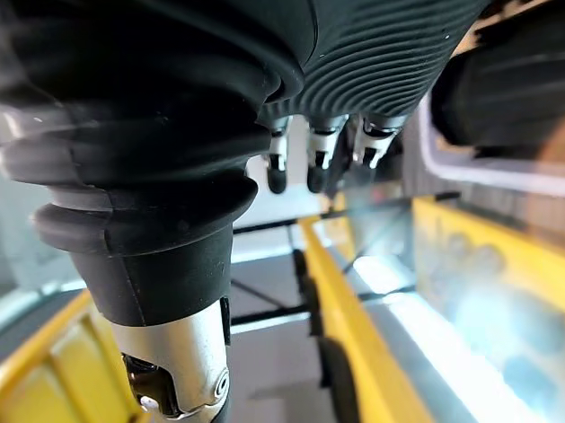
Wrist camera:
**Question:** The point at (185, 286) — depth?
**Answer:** The point at (185, 286) sits about 2.7 inches away.

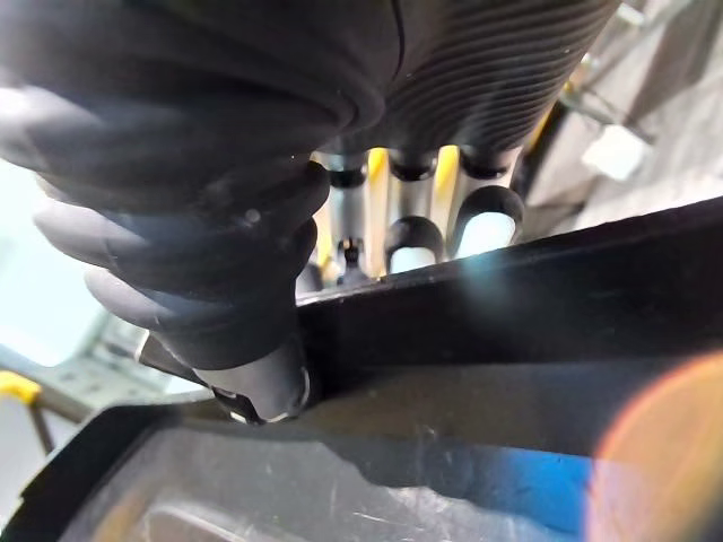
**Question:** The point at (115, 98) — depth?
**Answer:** The point at (115, 98) sits about 1.6 inches away.

